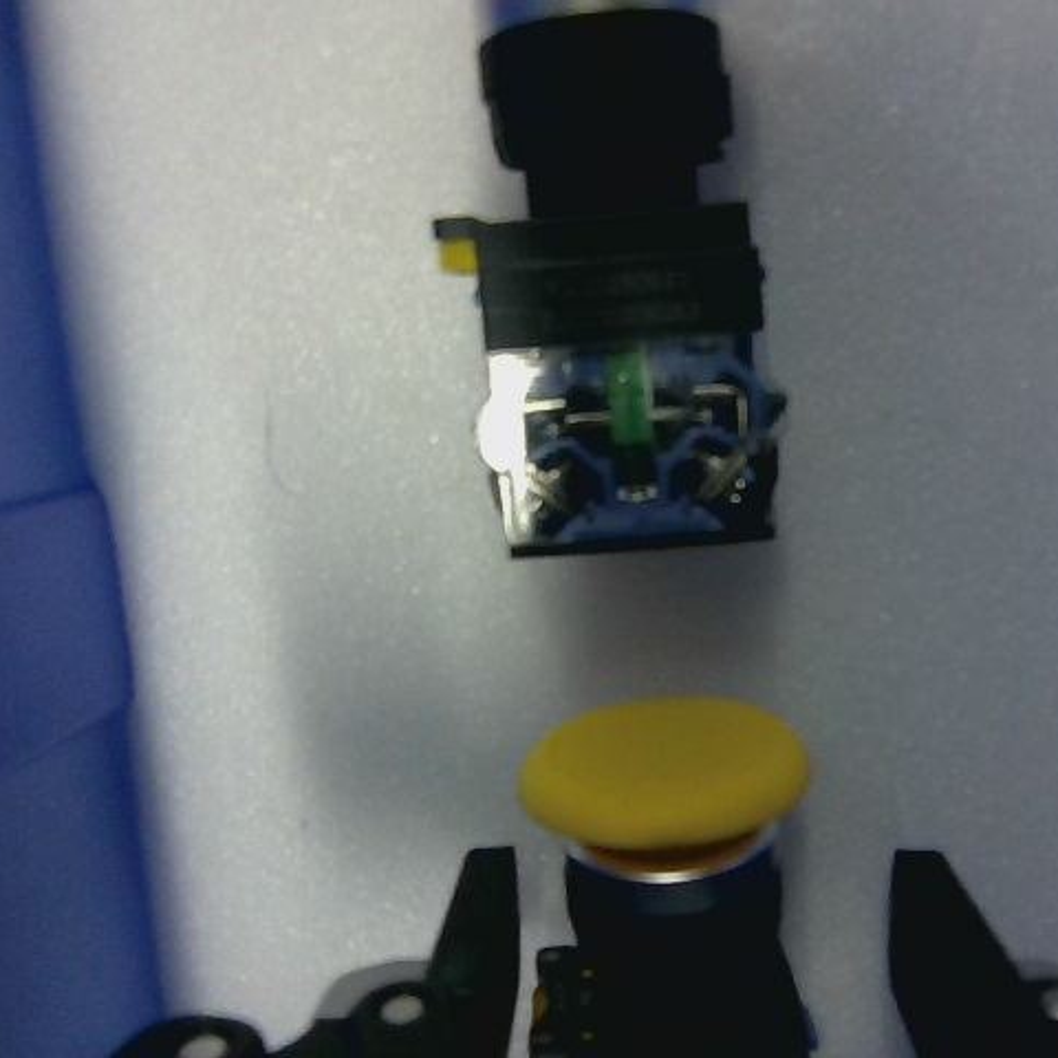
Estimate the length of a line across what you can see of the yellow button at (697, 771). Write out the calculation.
True span ≈ 3.8 cm
Edge pixels: (520, 781), (808, 766)
Span in the image = √((808 - 520)² + (781 - 766)²) = 288 px
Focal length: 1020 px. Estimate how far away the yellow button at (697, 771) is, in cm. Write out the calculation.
Depth = focal length · true span / span in the image = 1020 · 3.8 / 288 = 13.5 cm
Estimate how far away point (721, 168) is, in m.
0.143
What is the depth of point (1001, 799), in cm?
15.9
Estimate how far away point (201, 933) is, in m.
0.159
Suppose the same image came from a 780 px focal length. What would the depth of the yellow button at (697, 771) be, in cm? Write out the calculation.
Depth = focal length · true span / span in the image = 780 · 3.8 / 288 = 10.3 cm
